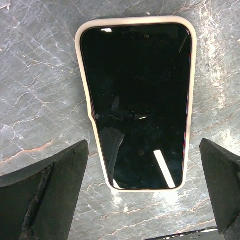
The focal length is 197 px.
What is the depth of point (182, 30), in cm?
12.3
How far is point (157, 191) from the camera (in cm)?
19.3
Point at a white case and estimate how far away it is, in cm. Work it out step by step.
Position in the image: (139, 103)
Edges: (87, 106), (192, 103)
Size in the image = √((192 − 87)² + (106 − 103)²) = 105 px
Actual size ≈ 8.0 cm
Distance from the camera = focal length × actual size ÷ size in the image = 197 × 8.0 ÷ 105 = 15.0 cm
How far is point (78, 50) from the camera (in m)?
0.13
